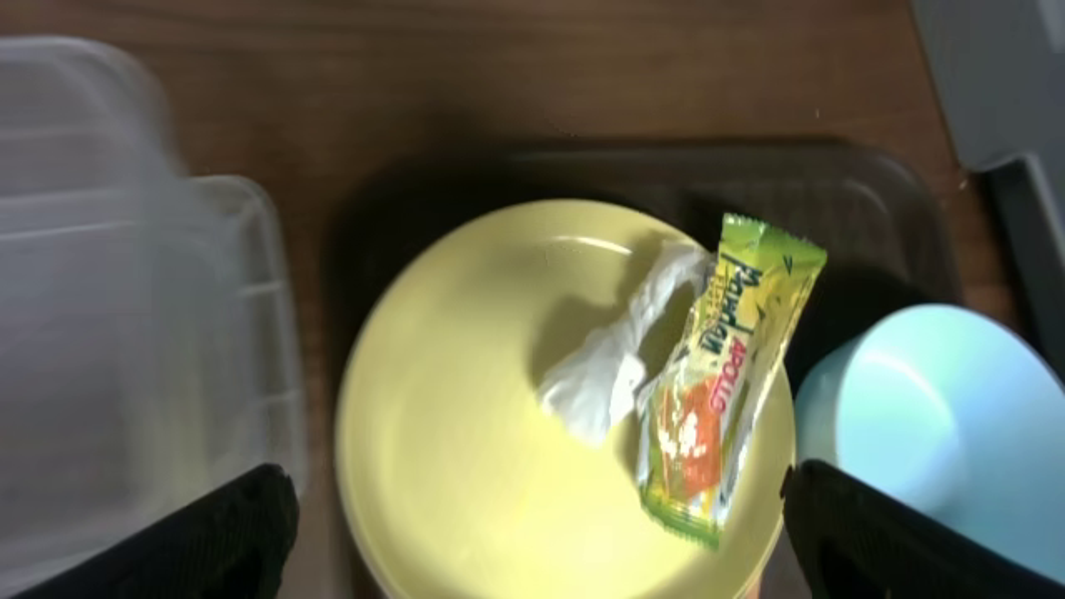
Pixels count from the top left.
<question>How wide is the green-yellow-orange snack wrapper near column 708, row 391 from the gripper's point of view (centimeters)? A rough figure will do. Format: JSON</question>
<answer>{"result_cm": 4}</answer>
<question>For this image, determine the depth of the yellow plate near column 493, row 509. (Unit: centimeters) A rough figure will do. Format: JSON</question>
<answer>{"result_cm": 22}</answer>
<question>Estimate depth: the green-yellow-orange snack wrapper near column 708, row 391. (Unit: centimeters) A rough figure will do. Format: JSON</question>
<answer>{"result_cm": 23}</answer>
